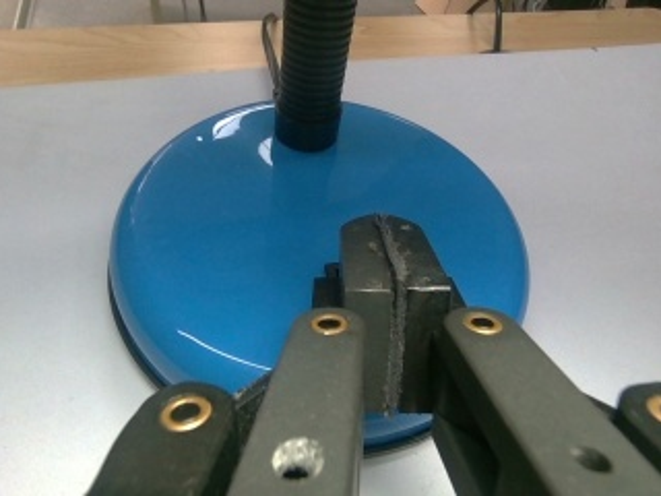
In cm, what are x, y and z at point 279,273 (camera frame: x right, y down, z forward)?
(-1.5, 0.7, 12.9)

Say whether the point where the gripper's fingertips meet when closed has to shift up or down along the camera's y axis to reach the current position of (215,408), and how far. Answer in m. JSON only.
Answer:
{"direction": "down", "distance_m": 0.018}

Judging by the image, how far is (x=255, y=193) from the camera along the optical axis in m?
0.15

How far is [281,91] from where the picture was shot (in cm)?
15.7

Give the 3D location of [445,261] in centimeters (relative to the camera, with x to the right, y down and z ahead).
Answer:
(3.6, 0.4, 14.0)

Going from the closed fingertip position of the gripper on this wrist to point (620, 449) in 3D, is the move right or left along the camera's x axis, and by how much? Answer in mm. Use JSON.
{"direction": "right", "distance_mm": 21}

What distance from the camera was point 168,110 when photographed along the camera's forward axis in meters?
0.21

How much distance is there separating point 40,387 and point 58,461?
23 mm

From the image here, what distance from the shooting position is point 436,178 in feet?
0.54

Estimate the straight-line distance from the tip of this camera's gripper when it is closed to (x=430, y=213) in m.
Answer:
0.05

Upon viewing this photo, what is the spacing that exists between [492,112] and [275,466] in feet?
0.79

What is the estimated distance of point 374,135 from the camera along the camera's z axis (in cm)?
17.5

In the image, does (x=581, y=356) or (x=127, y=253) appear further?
(x=581, y=356)

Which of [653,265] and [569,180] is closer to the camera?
[653,265]

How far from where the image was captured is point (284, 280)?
0.13 m

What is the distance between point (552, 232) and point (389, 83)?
121 mm

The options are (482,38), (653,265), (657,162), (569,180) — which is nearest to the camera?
(653,265)

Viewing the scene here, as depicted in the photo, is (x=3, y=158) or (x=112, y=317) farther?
(x=3, y=158)

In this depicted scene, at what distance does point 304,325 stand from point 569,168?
20.1 centimetres

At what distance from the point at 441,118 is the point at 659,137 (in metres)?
0.13

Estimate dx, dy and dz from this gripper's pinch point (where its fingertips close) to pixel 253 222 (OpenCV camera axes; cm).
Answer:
(-3.4, -1.0, 2.9)

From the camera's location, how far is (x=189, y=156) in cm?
15.6

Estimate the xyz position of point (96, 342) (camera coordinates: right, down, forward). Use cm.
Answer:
(-7.2, 2.9, 13.6)

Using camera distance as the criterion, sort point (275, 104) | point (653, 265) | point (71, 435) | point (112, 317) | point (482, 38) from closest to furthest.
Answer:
point (71, 435), point (112, 317), point (275, 104), point (653, 265), point (482, 38)

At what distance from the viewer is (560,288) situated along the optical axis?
0.17 m

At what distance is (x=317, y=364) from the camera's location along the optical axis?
0.06 m

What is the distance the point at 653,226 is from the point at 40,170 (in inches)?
10.49
